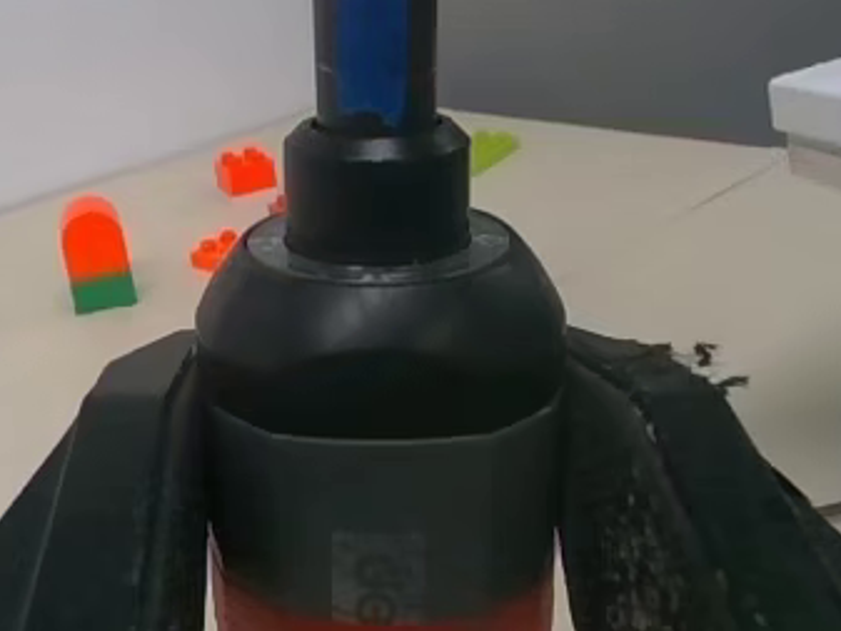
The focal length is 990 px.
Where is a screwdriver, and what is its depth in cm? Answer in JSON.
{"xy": [380, 492], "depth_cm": 7.8}
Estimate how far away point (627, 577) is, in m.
0.073
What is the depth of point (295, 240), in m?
0.085
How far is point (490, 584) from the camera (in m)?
0.082
